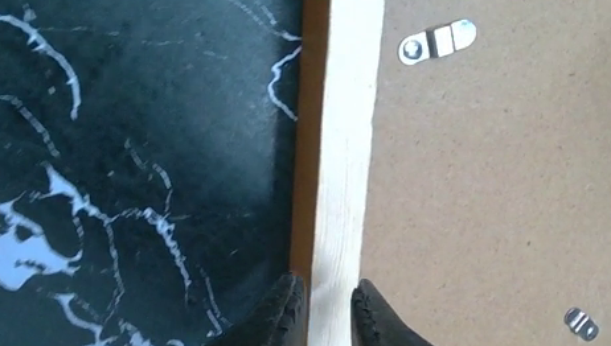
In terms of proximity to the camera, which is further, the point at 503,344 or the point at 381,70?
the point at 503,344

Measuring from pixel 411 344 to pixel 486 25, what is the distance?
10.4 cm

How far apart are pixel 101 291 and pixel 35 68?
62mm

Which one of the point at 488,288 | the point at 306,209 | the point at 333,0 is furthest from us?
the point at 488,288

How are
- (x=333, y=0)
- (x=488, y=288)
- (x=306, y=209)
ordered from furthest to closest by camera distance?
(x=488, y=288)
(x=306, y=209)
(x=333, y=0)

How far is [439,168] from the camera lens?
0.172 meters

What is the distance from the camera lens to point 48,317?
0.522ft

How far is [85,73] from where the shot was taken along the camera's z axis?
0.477ft

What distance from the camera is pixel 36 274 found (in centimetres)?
15.5

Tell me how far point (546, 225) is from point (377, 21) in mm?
98

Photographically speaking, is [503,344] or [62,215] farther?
[503,344]

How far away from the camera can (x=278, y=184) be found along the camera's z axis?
170 millimetres

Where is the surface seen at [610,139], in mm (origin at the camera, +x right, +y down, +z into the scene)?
(105, -12, 191)

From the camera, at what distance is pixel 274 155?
6.58 inches

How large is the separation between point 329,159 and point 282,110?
0.081 ft

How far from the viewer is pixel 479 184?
0.179 m

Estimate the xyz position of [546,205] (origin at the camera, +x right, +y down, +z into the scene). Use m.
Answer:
(0.082, 0.011, 0.190)

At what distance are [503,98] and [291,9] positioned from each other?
6.8 centimetres

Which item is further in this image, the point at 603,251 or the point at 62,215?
the point at 603,251

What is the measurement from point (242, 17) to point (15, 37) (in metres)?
0.054

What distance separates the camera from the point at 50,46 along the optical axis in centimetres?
14.1

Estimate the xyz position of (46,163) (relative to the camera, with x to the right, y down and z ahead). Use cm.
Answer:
(-6.5, -0.2, 14.8)

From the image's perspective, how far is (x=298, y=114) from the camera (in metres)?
0.164
